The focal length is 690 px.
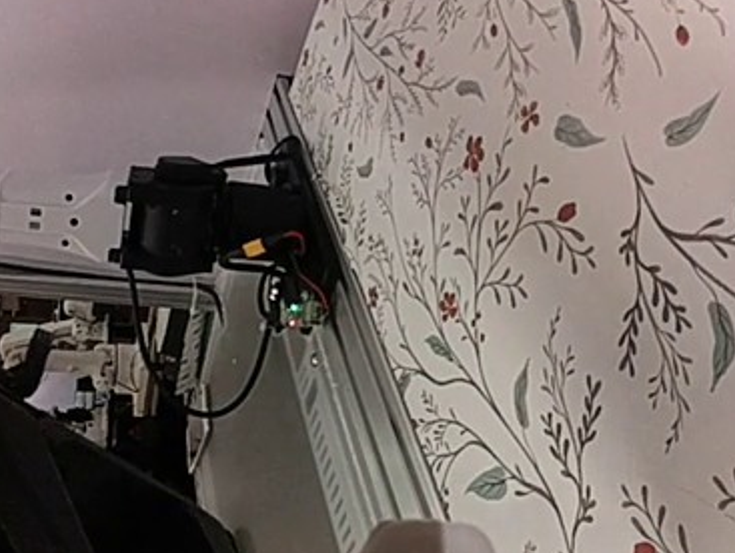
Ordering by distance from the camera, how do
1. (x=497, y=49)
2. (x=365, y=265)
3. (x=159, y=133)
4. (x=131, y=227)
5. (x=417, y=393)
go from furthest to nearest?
(x=159, y=133)
(x=131, y=227)
(x=365, y=265)
(x=417, y=393)
(x=497, y=49)

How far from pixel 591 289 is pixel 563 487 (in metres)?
0.076

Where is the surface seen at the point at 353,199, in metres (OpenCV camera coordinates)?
(-0.010, -0.054, 0.476)

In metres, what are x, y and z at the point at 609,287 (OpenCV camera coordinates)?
(0.088, 0.003, 0.237)

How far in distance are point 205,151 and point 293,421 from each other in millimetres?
353

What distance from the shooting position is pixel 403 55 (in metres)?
0.423

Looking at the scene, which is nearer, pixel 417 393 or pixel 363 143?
pixel 417 393

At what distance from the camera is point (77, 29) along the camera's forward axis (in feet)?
2.020

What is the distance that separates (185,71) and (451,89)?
410 mm

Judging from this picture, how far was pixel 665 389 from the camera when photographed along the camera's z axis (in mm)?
207

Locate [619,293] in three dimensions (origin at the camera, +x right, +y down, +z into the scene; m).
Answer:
(0.090, 0.005, 0.233)

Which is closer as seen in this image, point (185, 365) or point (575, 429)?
point (575, 429)

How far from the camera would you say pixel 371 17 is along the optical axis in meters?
0.478

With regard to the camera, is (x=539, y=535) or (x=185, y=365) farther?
(x=185, y=365)

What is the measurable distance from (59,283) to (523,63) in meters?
0.661

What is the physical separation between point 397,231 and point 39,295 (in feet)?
1.827

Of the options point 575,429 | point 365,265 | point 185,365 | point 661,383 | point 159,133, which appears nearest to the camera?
point 661,383

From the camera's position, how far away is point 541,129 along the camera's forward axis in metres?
0.284

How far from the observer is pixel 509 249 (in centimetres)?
29.8

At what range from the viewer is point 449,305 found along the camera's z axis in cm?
34.0

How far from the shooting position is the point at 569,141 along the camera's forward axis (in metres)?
0.267

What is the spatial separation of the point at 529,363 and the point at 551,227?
5.7 cm

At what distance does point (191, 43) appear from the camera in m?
0.658
